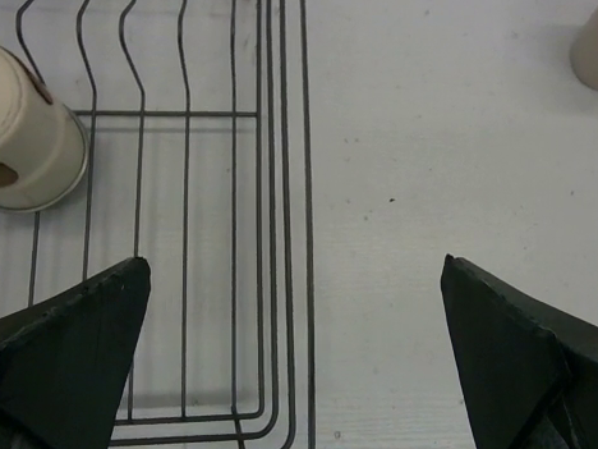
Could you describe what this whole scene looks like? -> A dark wire rack stands on the left over a pale, slightly speckled surface, with a cream-coloured cup-like object resting on it. Much of the surface to the right is bare, apart from part of a beige object at the upper right edge. Two dark gripper fingers reach in from the lower corners.
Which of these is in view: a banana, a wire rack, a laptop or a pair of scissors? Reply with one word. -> Rack
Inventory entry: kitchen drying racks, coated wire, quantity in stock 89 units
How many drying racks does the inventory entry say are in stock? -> The entry lists 89 units in stock.
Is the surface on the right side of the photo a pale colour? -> Yes, it's pale.
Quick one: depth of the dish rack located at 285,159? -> Approx. 13.7 inches
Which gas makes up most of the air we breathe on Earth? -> Nitrogen makes up most of Earth's air.
